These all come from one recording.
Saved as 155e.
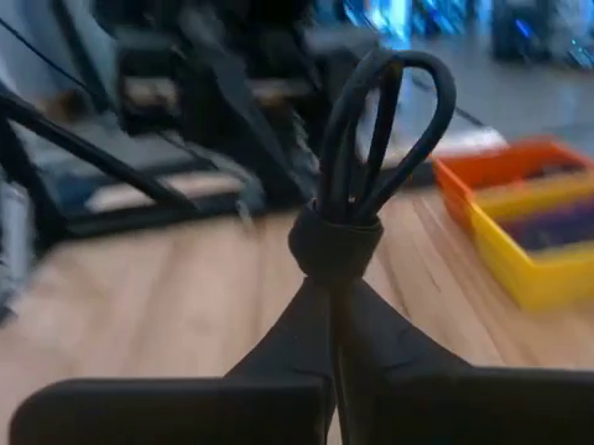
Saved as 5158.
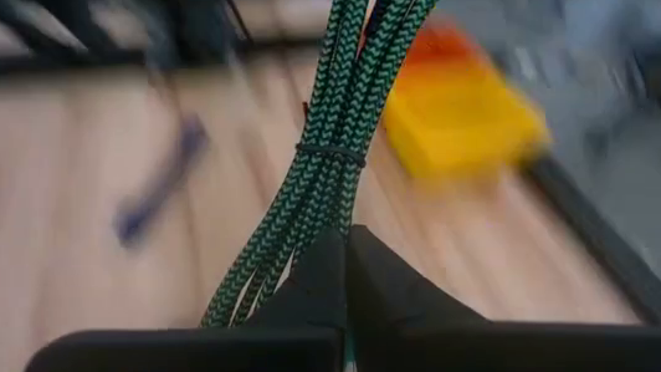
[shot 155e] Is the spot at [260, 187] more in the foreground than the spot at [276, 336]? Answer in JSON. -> {"answer": false}
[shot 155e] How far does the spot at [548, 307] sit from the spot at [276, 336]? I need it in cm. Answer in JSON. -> {"answer_cm": 38.2}
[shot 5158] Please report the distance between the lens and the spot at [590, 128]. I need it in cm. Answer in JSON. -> {"answer_cm": 200.6}
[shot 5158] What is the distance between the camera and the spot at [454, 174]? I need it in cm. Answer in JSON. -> {"answer_cm": 45.0}
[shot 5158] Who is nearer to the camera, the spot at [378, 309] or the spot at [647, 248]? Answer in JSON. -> {"answer": "spot at [378, 309]"}
